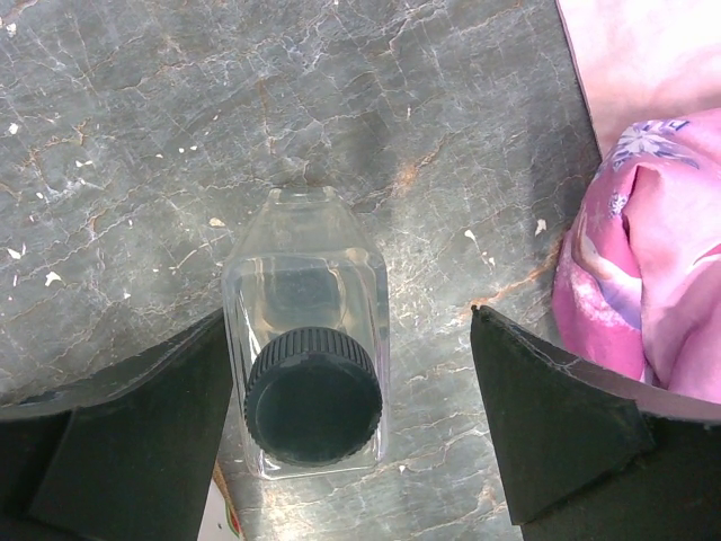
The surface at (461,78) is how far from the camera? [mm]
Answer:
Approx. 257 millimetres.
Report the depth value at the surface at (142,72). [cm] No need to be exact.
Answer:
Approx. 24 centimetres.
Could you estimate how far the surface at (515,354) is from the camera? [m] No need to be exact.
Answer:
Approx. 0.11 metres.
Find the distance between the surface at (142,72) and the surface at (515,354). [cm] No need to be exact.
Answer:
Approx. 25 centimetres.
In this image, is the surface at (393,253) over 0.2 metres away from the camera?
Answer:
Yes.
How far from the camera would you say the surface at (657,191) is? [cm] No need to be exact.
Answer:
Approx. 19 centimetres.
